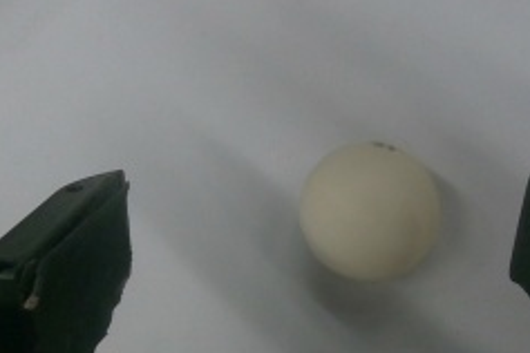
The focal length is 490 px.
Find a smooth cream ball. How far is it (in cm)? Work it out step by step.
Pixel: (390, 229)
Opposite edges: (300, 212), (439, 212)
Size in the image = 439 - 300 = 139 px
True size ≈ 3.8 cm
Depth = focal length * true size / size in the image = 490 * 3.8 / 139 = 13.4 cm
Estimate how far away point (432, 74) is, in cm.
17.8
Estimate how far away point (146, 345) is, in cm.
15.6
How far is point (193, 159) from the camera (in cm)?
17.7
